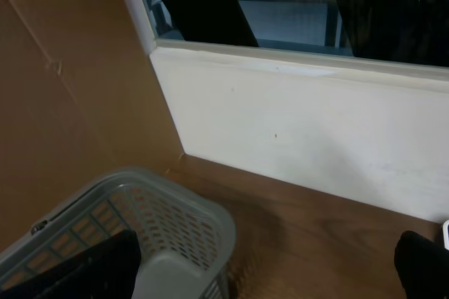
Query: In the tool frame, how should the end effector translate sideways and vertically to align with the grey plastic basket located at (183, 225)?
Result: 15.4 centimeters to the left, 27.6 centimeters down.
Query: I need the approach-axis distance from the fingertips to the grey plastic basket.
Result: 31.9 centimeters.
